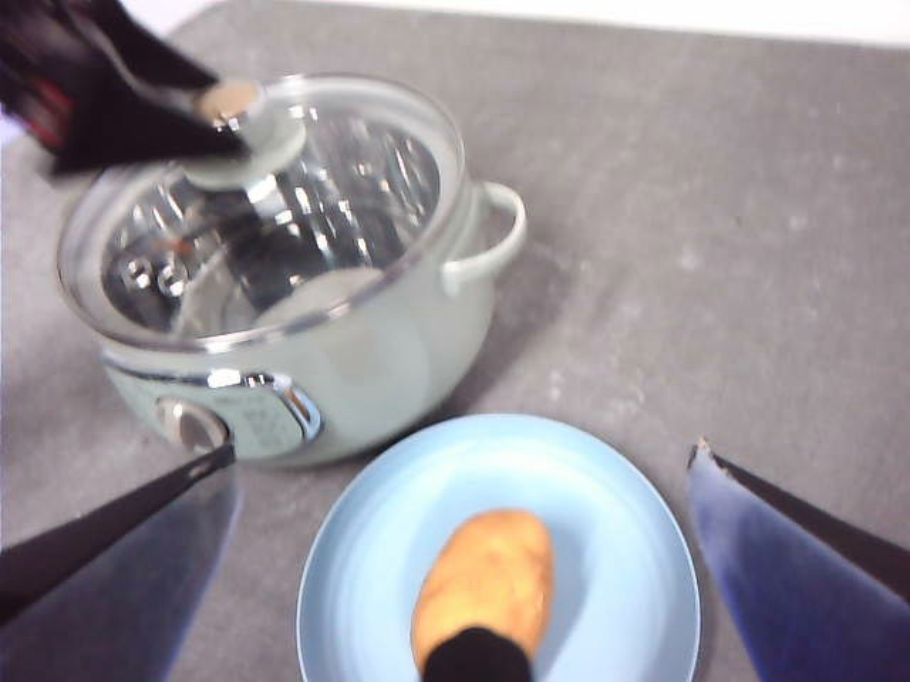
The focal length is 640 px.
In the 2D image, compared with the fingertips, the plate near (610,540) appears lower.
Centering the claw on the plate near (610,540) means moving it 8 cm to the right and 16 cm down.
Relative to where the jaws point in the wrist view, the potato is 14 cm down.
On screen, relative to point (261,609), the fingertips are higher.
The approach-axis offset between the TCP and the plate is 17 cm.
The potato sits 29 cm from the camera.
